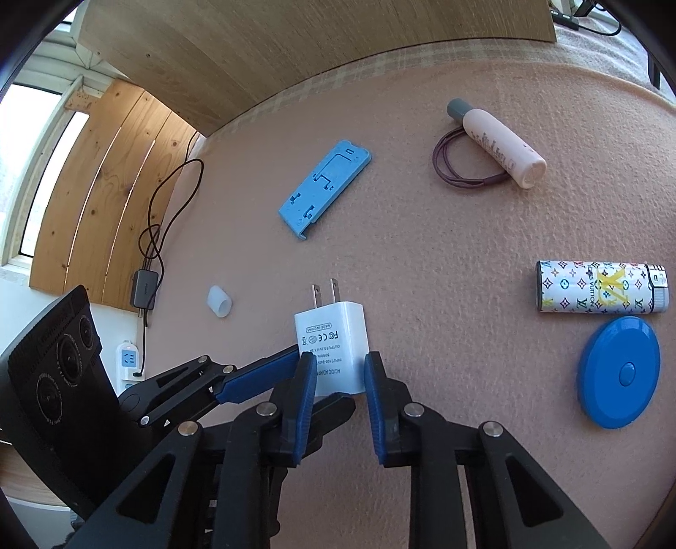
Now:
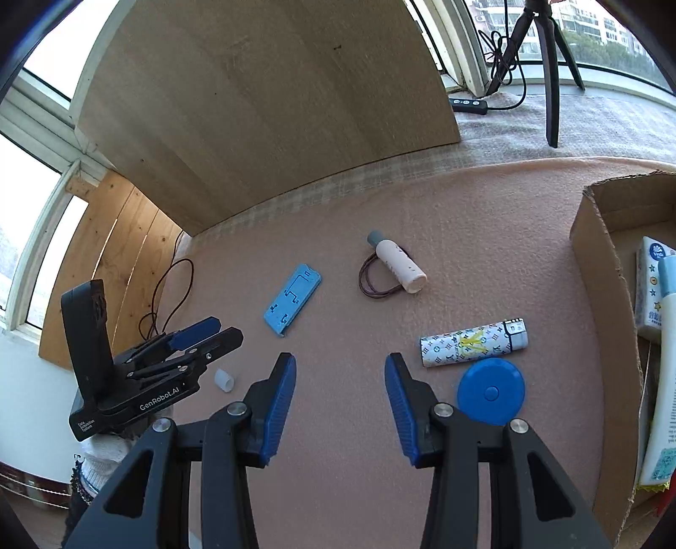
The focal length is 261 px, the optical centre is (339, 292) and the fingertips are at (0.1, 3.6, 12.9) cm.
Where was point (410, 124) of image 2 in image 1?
[496, 3]
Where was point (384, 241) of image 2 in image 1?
[475, 111]
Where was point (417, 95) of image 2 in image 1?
out of view
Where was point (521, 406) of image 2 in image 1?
[651, 399]
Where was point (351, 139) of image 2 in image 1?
[416, 10]
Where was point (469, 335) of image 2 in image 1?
[608, 271]
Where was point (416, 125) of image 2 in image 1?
[503, 5]
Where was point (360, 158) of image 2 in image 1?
[427, 34]
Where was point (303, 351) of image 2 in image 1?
[337, 265]
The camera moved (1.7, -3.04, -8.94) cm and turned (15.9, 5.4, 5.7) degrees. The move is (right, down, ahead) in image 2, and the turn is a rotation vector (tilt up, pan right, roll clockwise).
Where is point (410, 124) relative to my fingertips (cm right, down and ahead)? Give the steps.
Same point in image 1: (496, 3)
Lens distortion: too large to triangulate
Depth: about 23.7 cm
Right of the camera: about 7.9 cm
Down from the camera: about -18.6 cm
Offset = (right, down, depth) - fingertips = (7.9, -18.6, 23.7) - (0.1, 3.6, 12.9) = (7.8, -22.2, 10.8) cm
Would the fingertips close on that exact spot? no
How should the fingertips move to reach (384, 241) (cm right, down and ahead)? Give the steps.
Same point in image 1: (475, 111)
Lens distortion: too large to triangulate
Depth: about 22.4 cm
Right of the camera: about 4.0 cm
Down from the camera: about -4.5 cm
Offset = (right, down, depth) - fingertips = (4.0, -4.5, 22.4) - (0.1, 3.6, 12.9) = (3.9, -8.1, 9.5) cm
Would the fingertips close on that exact spot? no
